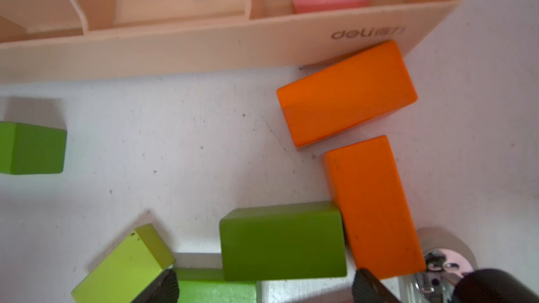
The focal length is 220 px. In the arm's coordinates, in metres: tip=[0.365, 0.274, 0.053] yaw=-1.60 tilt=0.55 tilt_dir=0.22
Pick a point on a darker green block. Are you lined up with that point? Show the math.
Darker green block: at (282, 240)
Where the gripper would land: (274, 267)
Error right in the picture ≈ 0.004 m
Error up in the picture ≈ 0.012 m
Picture right, in the arm's axes = (cos(yaw), sin(yaw)) = (cos(-1.60), sin(-1.60)) = (-0.029, -1.000)
Picture up, in the arm's axes = (-sin(yaw), cos(yaw)) = (1.000, -0.029)
Move = error right × picture right + error up × picture up = 0.004 × (-0.029, -1.000) + 0.012 × (1.000, -0.029) = (0.012, -0.004) m
Goal = tip + move = (0.365, 0.274) + (0.012, -0.004) = (0.377, 0.270) m
Length of the move = √(0.012² + (-0.004)²) = 0.013 m
Lined up (within 0.02 m)? 0.013 < 0.02, so yes
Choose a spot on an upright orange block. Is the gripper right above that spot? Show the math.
Upright orange block: at (373, 208)
Where the gripper would land: (274, 267)
Error right in the picture ≈ 0.047 m
Error up in the picture ≈ 0.028 m
Picture right, in the arm's axes = (cos(yaw), sin(yaw)) = (cos(-1.60), sin(-1.60)) = (-0.029, -1.000)
Picture up, in the arm's axes = (-sin(yaw), cos(yaw)) = (1.000, -0.029)
Move = error right × picture right + error up × picture up = 0.047 × (-0.029, -1.000) + 0.028 × (1.000, -0.029) = (0.027, -0.048) m
Goal = tip + move = (0.365, 0.274) + (0.027, -0.048) = (0.392, 0.226) m
Length of the move = √(0.027² + (-0.048)²) = 0.055 m
Lined up (within 0.02 m)? 0.055 ≥ 0.02, so no
